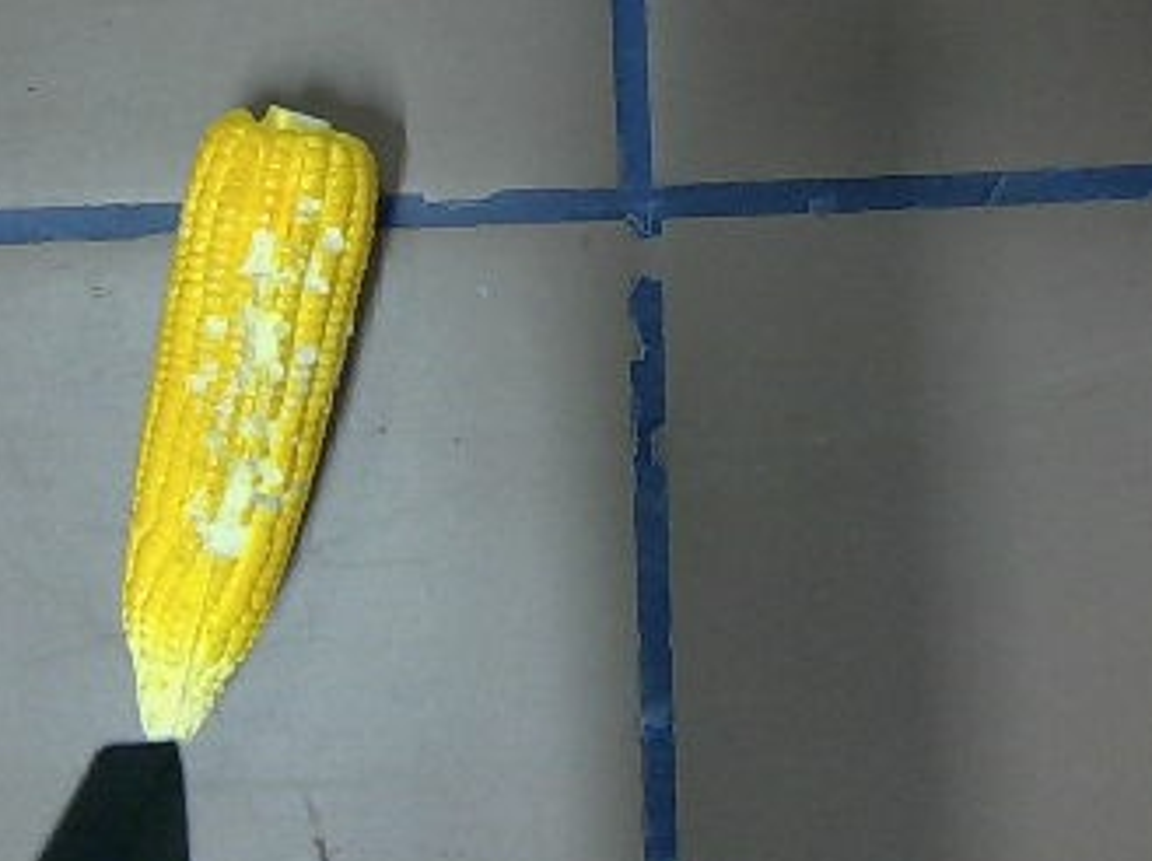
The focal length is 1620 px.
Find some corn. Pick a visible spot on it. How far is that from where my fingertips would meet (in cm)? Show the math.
Where the fingertips would meet: at (667, 774), depth: about 16.0 cm
Corn: at (278, 218), depth: about 42.4 cm
Forward = object depth - fingertip depth = 42.4 - 16.0 = 26.4 cm
Right of the fingertips: about -8.1 cm
Down from the fingertips: about -5.0 cm
Total distance = sqrt(forward^2 + right^2 + down^2) = sqrt(26.4^2 + (-8.1)^2 + (-5.0)^2) = 28.1 cm
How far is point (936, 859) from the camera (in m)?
0.494
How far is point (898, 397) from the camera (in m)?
0.479
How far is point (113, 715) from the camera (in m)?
0.486
